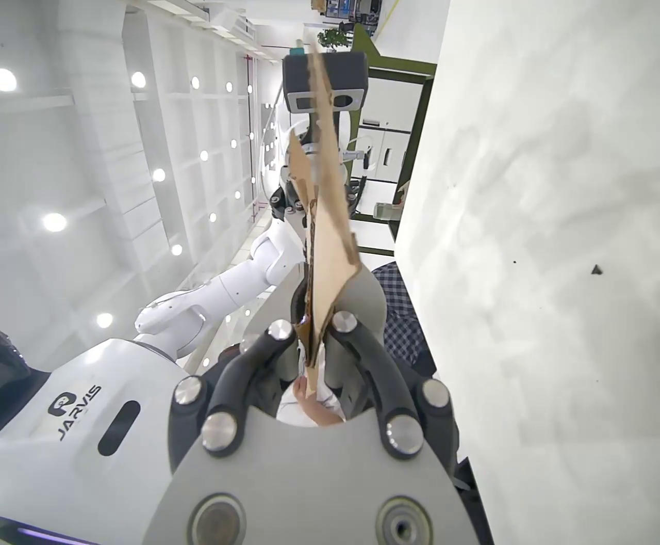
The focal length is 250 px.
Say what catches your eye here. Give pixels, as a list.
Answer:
- board [327,258]

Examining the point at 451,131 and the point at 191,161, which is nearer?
the point at 451,131

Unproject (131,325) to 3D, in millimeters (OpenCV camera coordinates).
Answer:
(-3223, 1029, 3881)

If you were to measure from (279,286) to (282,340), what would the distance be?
0.034m

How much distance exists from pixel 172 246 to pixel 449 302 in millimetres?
5119

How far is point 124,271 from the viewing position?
12.548ft

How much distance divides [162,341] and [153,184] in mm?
4685

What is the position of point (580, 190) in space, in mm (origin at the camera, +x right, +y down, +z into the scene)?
(199, -57, 176)

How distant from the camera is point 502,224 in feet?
0.874

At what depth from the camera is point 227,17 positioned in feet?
11.720

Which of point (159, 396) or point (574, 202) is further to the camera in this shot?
point (159, 396)

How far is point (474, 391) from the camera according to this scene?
0.289m

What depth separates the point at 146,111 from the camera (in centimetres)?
367.7

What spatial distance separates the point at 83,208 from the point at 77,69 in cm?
172.2

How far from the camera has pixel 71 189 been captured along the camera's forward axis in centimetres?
295.8

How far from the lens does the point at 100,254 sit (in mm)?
3419

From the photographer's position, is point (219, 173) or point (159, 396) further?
point (219, 173)

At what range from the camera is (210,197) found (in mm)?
5166
